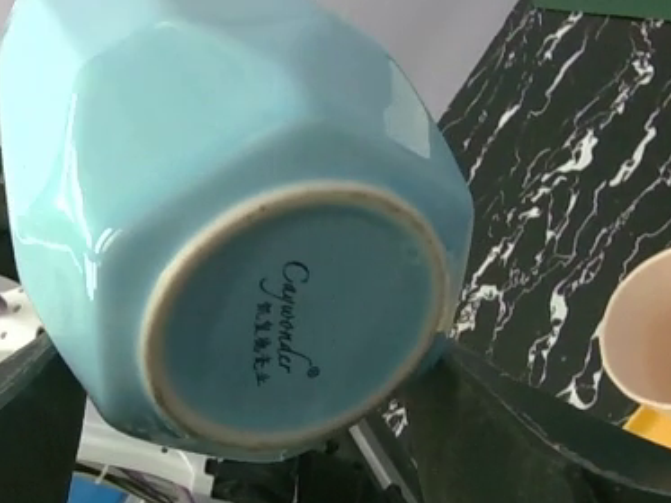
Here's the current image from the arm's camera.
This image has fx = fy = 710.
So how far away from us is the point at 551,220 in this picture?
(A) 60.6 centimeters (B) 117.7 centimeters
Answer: (A)
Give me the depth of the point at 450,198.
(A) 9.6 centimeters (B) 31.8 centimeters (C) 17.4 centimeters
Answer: (A)
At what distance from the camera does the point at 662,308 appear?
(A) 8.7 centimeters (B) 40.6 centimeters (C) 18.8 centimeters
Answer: (B)
